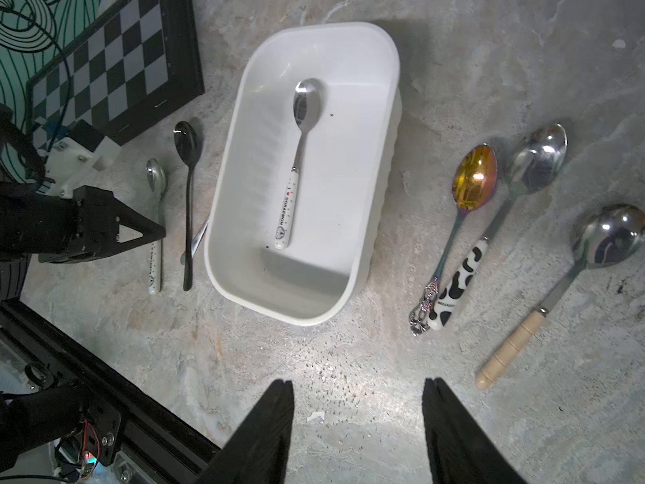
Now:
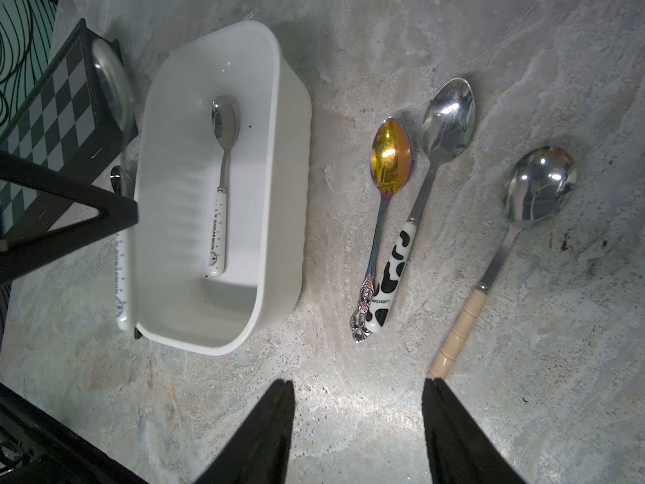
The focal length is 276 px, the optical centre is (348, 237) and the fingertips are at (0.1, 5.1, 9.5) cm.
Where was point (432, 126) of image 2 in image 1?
[523, 161]
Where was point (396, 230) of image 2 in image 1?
[466, 244]
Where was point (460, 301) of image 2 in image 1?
[517, 317]
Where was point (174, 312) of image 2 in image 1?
[240, 275]
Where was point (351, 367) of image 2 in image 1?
[404, 355]
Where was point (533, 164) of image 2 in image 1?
[615, 218]
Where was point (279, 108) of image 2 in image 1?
[390, 115]
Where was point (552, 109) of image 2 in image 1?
[632, 170]
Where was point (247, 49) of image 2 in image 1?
[360, 47]
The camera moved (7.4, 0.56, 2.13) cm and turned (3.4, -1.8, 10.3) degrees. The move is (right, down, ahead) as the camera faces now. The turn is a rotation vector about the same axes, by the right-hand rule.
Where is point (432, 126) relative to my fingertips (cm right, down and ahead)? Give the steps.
In image 1: (523, 161)
Lens distortion: small
Without the rotation = (523, 161) rotated by (-3.4, 1.8, -10.3) degrees = (517, 146)
Disparity in x = 517 - 432 = 85 px
Pixels from centre = 517 - 348 = 169 px
Depth = (focal length * move right - pixels from centre * move ahead) / disparity = (276 * 7.4 - 169 * 2.13) / 85 = (2042.4 - 359.97) / 85 = 1682.43 / 85 = 19.8 cm
Right of the camera ~ 6.0 cm
Down from the camera ~ -7.4 cm
Offset = (right, down, depth) - fingertips = (6.0, -7.4, 19.8) - (0.1, 5.1, 9.5) = (5.9, -12.5, 10.3) cm
Between the fingers? no
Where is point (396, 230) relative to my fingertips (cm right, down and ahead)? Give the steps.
In image 1: (466, 244)
Lens distortion: small
Without the rotation = (466, 244) rotated by (-3.4, 1.8, -10.3) degrees = (477, 238)
Disparity in x = 477 - 396 = 81 px
Pixels from centre = 477 - 348 = 129 px
Depth = (focal length * move right - pixels from centre * move ahead) / disparity = (276 * 7.4 - 129 * 2.13) / 81 = (2042.4 - 274.77) / 81 = 1767.63 / 81 = 21.8 cm
Right of the camera = (x - centre x) * depth / focal length = (396 - 348) * 21.8 / 276 = 3.8 cm
Down from the camera = (y - centre y) * depth / focal length = (230 - 237) * 21.8 / 276 = -0.6 cm
Offset = (right, down, depth) - fingertips = (3.8, -0.6, 21.8) - (0.1, 5.1, 9.5) = (3.7, -5.7, 12.3) cm
Between the fingers? no
